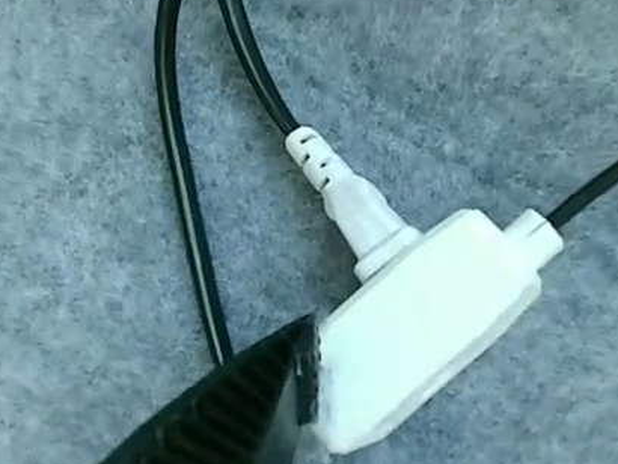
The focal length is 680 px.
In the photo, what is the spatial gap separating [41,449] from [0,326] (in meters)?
0.04

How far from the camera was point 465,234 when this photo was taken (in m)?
0.13

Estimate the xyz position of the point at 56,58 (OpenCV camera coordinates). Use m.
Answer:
(-0.072, -0.050, 0.201)

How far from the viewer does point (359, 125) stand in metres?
0.17

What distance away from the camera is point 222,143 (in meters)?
0.18

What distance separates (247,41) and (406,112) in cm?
4.5

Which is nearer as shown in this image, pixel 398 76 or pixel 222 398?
pixel 222 398

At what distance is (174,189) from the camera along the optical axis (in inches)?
7.20

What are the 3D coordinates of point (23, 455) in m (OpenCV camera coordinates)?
(-0.076, 0.060, 0.186)

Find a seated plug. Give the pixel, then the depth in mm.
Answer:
[354,211], 151 mm

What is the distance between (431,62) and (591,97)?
0.04m

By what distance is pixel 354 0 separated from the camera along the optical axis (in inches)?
7.04

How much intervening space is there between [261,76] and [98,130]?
0.166ft

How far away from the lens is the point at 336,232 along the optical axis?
0.17 m

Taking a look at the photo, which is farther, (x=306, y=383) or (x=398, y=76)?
(x=398, y=76)

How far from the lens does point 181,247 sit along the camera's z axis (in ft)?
0.60

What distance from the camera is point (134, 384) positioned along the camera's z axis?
0.595 feet

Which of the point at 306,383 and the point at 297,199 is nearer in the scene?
the point at 306,383
